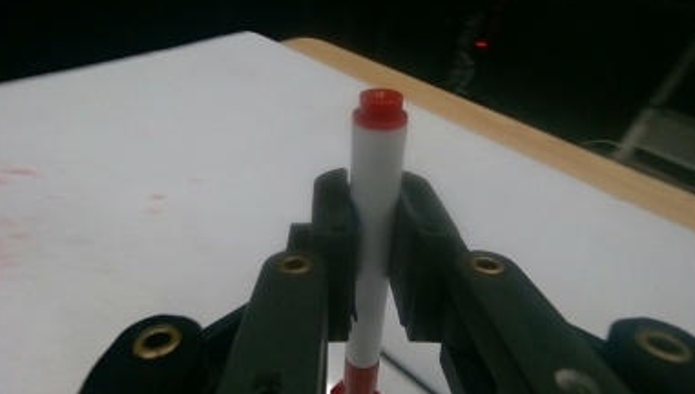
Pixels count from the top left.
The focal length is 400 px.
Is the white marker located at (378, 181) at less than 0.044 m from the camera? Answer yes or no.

no

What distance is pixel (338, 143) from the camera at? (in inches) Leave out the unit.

11.5

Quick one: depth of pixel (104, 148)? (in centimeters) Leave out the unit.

25.0

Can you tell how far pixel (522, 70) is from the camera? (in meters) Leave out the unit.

1.623

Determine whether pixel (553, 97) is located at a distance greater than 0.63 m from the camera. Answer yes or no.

yes

